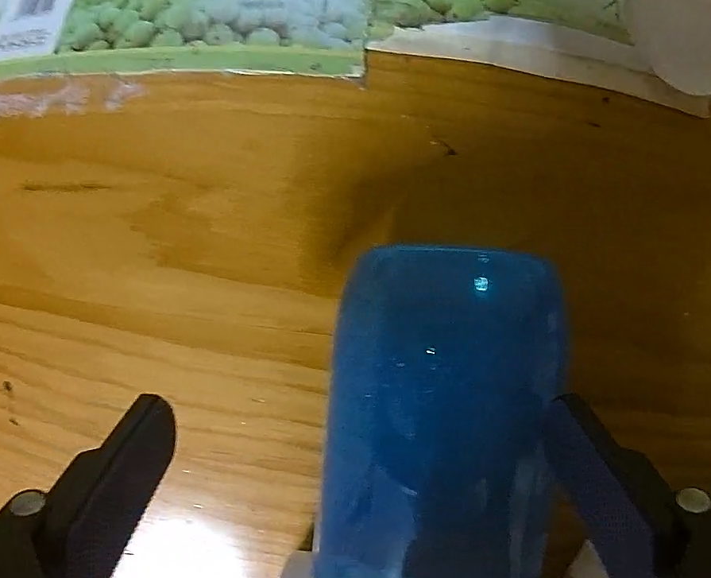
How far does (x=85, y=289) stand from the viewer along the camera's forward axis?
174 millimetres

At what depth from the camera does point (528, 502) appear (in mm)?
112

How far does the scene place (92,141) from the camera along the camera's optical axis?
0.582 feet

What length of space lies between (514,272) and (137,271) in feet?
0.441

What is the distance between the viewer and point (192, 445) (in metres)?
0.169

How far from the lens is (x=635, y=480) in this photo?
0.072 m

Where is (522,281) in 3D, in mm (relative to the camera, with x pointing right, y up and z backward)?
(41, 2, -116)

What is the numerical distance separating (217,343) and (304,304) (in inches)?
1.38

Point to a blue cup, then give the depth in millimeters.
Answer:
(437, 433), 111 millimeters

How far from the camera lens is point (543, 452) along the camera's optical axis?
110 mm

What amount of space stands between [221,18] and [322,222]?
9.9 centimetres

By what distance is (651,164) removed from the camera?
0.533 ft

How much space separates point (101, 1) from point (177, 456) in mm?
208

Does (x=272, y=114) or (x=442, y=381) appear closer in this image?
(x=442, y=381)

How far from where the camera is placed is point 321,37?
172 millimetres

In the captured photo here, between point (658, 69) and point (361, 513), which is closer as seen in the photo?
point (361, 513)

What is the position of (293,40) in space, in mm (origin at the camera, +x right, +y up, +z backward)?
(-24, 96, -172)
